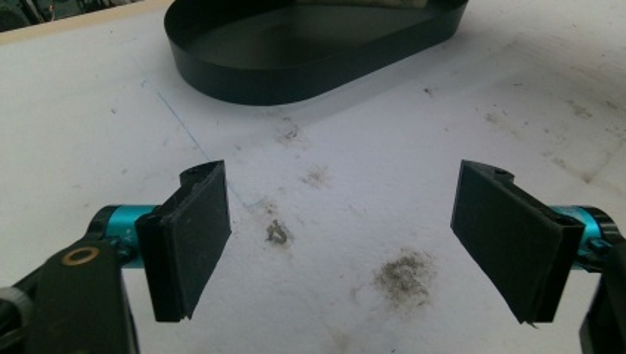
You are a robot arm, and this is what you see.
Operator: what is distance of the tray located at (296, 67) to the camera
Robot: 0.216 meters.
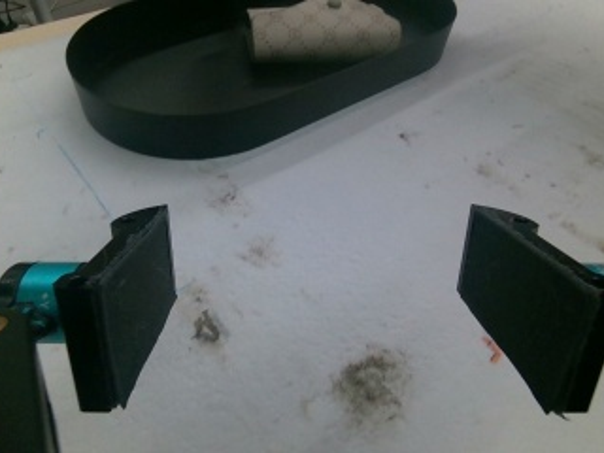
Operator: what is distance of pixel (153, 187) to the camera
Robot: 0.215 meters.
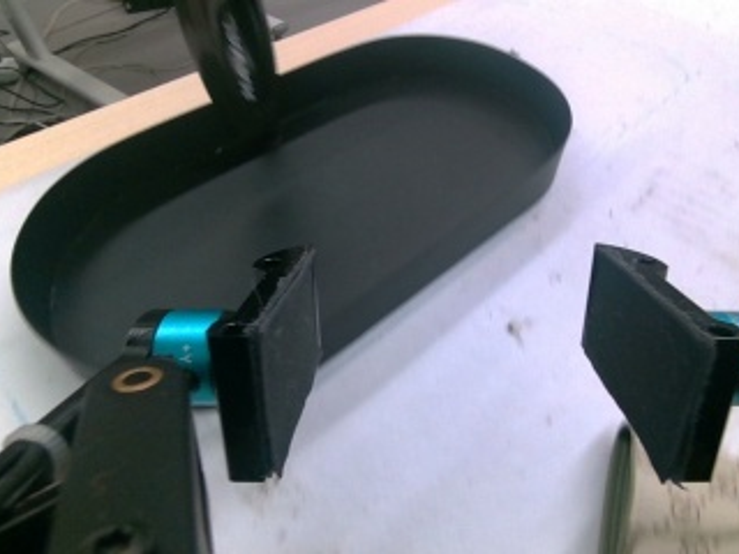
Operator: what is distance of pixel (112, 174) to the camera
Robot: 0.255 meters.
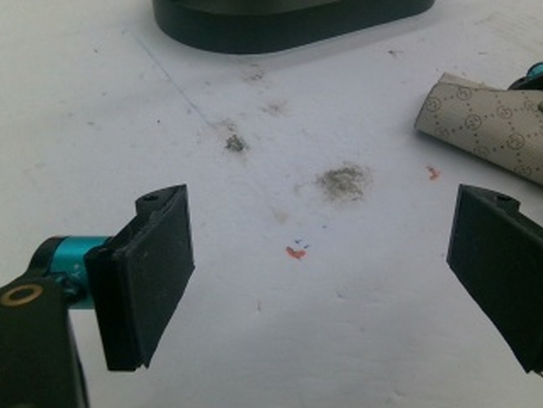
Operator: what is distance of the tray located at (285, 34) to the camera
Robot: 0.286 meters.
